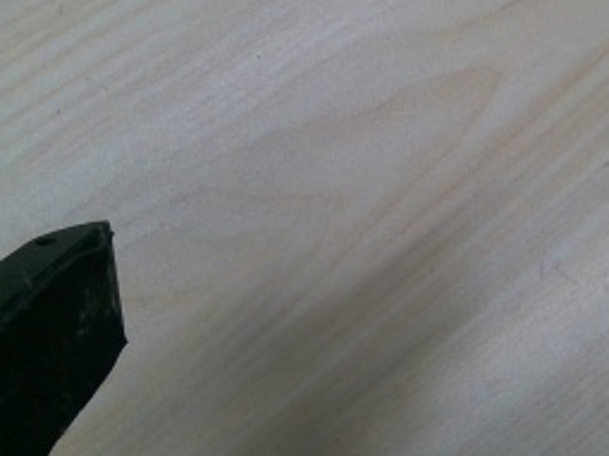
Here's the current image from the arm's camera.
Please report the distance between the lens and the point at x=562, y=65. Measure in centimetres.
approx. 14.2 centimetres
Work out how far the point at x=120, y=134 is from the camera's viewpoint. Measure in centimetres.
approx. 14.0 centimetres
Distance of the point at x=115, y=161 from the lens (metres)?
approx. 0.139 metres
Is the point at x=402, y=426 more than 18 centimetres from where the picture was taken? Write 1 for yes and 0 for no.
0
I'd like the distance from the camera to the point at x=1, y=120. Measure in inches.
approx. 5.5 inches
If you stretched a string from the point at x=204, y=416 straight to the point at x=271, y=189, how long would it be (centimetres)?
approx. 6.1 centimetres
